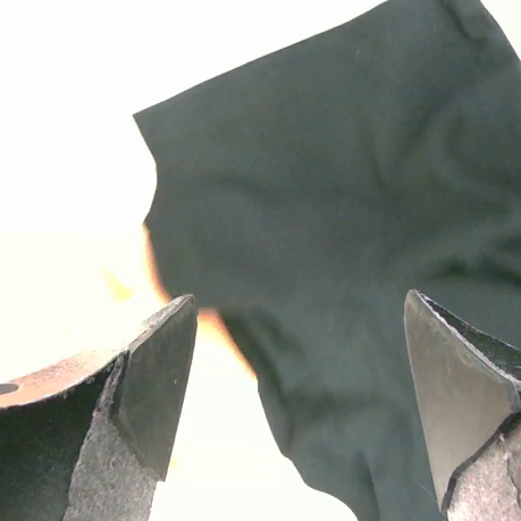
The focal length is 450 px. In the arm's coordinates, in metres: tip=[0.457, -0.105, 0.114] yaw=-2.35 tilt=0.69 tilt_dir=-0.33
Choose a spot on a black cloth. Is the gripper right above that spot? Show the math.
Black cloth: at (384, 158)
Where the gripper would land: (364, 238)
Error right in the image ≈ 0.009 m
Error up in the image ≈ 0.043 m
Image right, in the arm's axes = (cos(yaw), sin(yaw)) = (cos(-2.35), sin(-2.35)) = (-0.703, -0.711)
Image up, in the arm's axes = (-sin(yaw), cos(yaw)) = (0.711, -0.703)
Move = error right * image right + error up * image up = 0.009 * (-0.703, -0.711) + 0.043 * (0.711, -0.703) = (0.024, -0.037) m
Goal = tip + move = (0.457, -0.105) + (0.024, -0.037) = (0.481, -0.142) m
Distance to move = sqrt(0.024^2 + (-0.037)^2) = 0.044 m
Lined up (within 0.02 m)? 0.044 >= 0.02, so no
